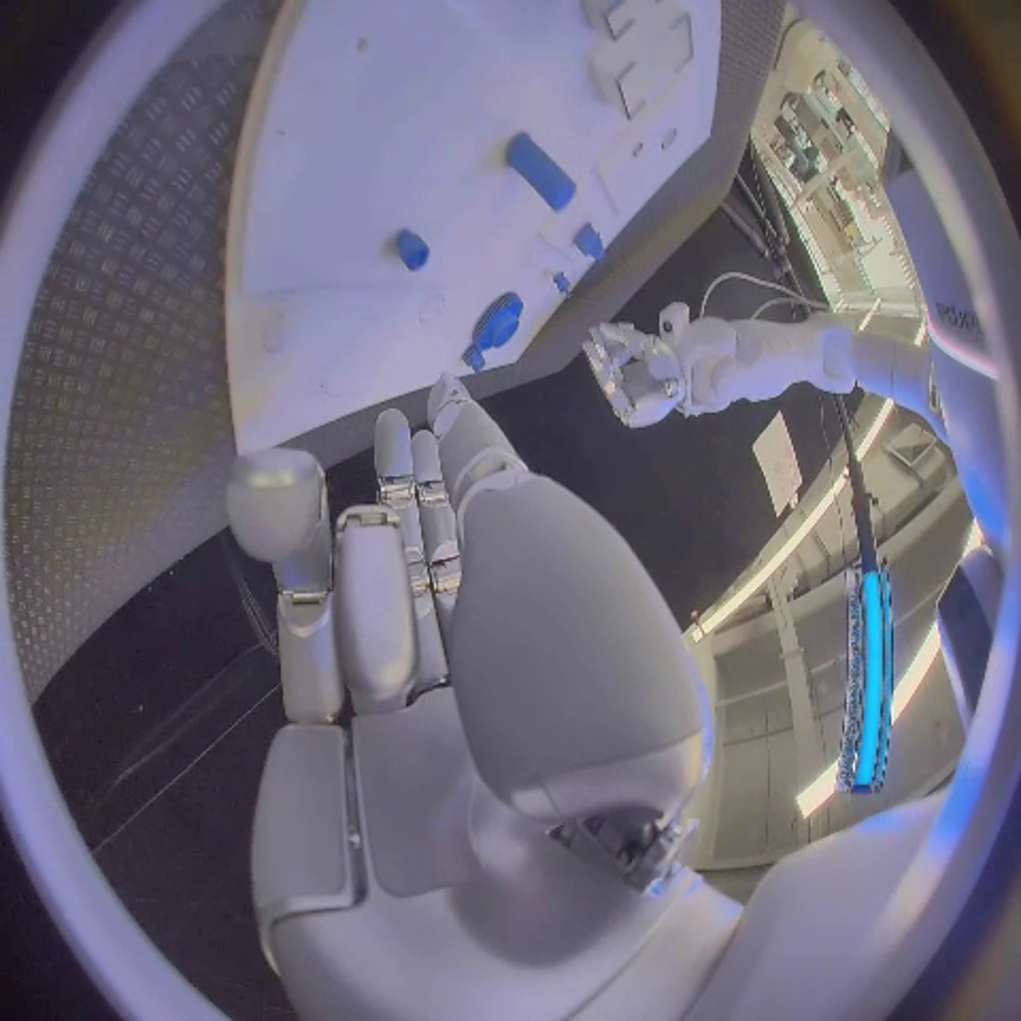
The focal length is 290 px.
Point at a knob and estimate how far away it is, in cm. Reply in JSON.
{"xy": [494, 324], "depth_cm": 26.0}
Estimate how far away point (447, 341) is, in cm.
25.1
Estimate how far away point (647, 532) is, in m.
1.026
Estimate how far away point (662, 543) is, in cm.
101.9
